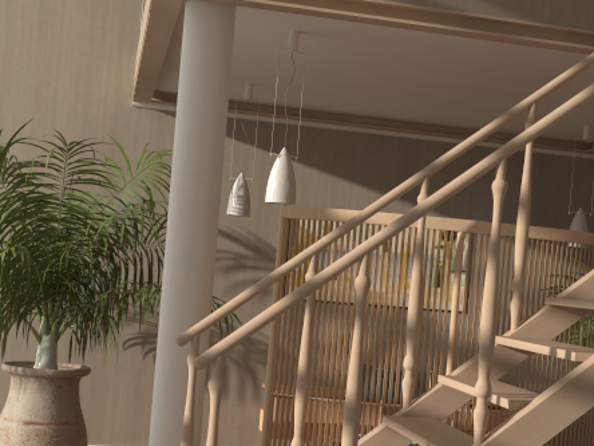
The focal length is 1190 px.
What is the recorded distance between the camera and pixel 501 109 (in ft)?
24.0

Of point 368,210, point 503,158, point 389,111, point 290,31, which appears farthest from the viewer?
point 389,111

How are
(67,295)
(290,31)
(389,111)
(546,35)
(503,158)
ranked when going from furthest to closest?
(389,111) > (67,295) > (290,31) > (546,35) > (503,158)

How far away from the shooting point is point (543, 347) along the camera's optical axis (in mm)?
4086

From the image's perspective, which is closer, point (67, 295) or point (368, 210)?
point (368, 210)

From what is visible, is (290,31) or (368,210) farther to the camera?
(290,31)

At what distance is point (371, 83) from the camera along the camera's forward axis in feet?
22.4

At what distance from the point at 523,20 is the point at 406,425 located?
5.73ft

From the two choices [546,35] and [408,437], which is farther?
[546,35]

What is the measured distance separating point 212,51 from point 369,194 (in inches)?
144

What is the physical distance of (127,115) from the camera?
805 centimetres

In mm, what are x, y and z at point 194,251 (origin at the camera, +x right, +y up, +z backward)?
(-399, -112, -4744)

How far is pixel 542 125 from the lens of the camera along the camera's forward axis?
12.3 ft

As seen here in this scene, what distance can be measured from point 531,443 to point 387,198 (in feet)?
4.18

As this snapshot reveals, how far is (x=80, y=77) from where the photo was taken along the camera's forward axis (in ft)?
26.3

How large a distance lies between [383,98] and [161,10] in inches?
101

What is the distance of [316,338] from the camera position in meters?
4.87

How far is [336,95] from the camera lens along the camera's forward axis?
7419 millimetres

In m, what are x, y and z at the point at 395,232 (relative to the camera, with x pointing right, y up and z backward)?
(0.30, -0.03, -3.67)

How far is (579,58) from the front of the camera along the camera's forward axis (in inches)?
216

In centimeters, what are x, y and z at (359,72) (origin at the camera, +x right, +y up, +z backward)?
(34, 82, -651)

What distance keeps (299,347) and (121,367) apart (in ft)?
10.9

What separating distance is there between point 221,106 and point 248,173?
11.1 feet
